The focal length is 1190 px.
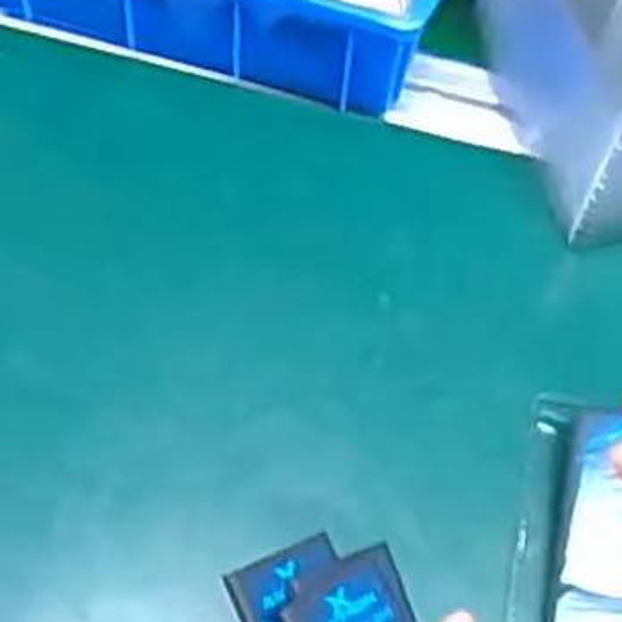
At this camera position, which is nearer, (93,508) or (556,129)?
(93,508)

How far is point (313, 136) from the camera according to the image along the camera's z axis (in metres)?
0.508

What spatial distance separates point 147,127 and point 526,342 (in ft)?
0.598

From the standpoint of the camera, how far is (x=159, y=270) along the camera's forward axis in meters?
0.476

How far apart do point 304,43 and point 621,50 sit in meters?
0.130

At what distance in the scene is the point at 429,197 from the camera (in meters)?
0.497

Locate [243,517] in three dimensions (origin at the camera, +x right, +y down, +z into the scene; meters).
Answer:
(-0.024, 0.075, 0.429)

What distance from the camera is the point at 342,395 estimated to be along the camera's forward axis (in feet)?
1.493

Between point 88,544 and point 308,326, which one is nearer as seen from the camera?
point 88,544

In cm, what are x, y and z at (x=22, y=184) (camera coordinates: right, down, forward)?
(-11.9, -5.1, 49.0)

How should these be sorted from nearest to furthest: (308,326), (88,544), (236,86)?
(88,544) < (308,326) < (236,86)

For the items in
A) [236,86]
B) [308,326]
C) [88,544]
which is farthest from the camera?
[236,86]

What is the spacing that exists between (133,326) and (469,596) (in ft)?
0.541

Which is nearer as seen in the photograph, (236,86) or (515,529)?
(515,529)

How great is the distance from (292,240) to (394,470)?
0.106 metres

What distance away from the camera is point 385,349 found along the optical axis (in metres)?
0.465

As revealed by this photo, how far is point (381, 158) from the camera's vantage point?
507 mm

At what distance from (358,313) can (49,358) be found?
122 mm

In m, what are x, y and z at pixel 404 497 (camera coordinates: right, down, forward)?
(0.035, 0.069, 0.436)

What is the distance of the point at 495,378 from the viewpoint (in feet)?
1.500

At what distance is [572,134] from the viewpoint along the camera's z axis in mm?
491

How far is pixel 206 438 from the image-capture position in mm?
443

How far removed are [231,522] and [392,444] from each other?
0.068 metres
